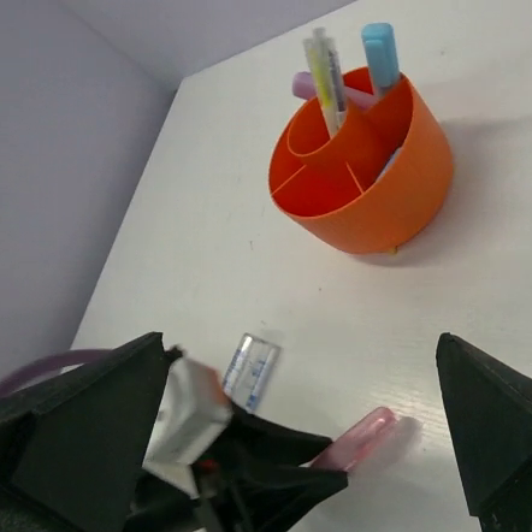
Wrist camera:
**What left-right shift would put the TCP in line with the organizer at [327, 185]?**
Right: 1.2 centimetres.

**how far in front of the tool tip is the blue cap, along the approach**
About 27.1 centimetres.

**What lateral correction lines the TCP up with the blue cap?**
Right: 4.5 centimetres.

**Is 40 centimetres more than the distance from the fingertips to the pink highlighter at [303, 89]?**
Yes.

